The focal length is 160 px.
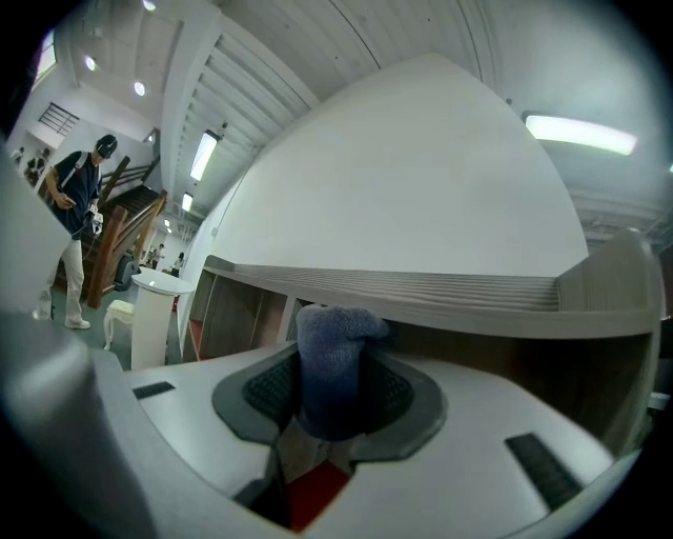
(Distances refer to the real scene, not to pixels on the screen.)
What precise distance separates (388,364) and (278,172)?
96.7cm

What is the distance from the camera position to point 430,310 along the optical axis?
68 mm

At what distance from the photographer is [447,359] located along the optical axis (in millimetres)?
148

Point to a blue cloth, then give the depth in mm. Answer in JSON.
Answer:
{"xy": [332, 358], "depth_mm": 72}

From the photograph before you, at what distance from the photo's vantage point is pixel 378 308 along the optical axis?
3.39 inches

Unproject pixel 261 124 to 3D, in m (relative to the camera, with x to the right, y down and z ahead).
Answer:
(-0.844, -1.622, 1.376)

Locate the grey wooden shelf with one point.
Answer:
(443, 293)

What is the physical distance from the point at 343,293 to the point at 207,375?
8.3 centimetres

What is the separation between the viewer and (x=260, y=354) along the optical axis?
0.07m

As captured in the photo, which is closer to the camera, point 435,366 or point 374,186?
point 435,366

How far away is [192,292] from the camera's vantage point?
1166 mm

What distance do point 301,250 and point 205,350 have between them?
13.50 inches

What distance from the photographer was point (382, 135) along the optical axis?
0.36m

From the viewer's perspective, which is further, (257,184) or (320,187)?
(257,184)

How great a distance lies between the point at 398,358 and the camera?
6.6 cm

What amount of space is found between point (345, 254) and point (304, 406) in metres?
0.25

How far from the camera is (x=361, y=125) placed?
0.45 metres

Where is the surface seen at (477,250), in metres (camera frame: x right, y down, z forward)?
(0.191, -0.020, 0.168)

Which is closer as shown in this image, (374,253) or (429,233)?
(429,233)
